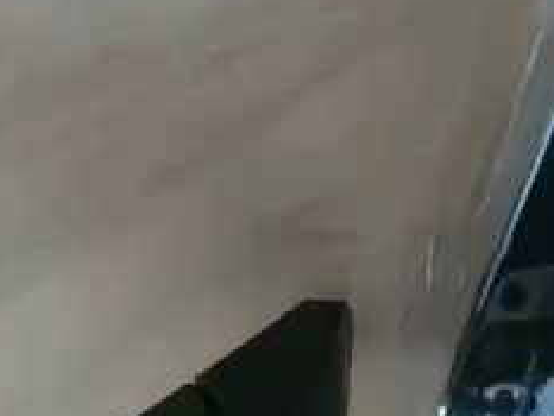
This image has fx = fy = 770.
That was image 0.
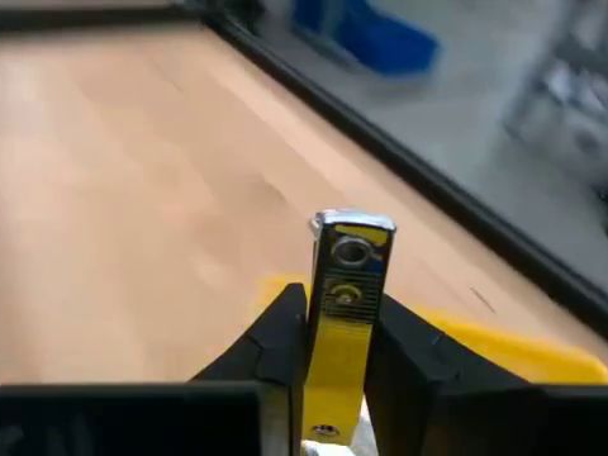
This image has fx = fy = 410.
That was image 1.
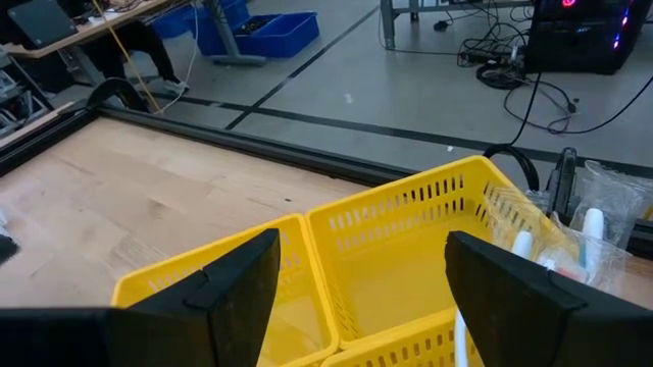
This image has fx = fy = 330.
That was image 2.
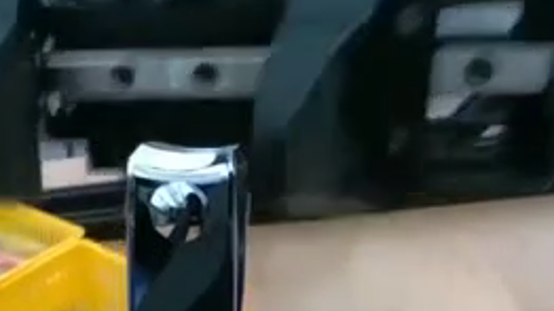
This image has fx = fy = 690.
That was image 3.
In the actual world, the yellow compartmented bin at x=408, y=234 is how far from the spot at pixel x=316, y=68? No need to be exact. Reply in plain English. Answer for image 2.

The 3D distance between the yellow compartmented bin at x=408, y=234 and the spot at pixel x=316, y=68 comes to 259 cm.

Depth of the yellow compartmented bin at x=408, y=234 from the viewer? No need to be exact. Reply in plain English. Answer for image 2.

The camera's distance to the yellow compartmented bin at x=408, y=234 comes out to 29 cm.

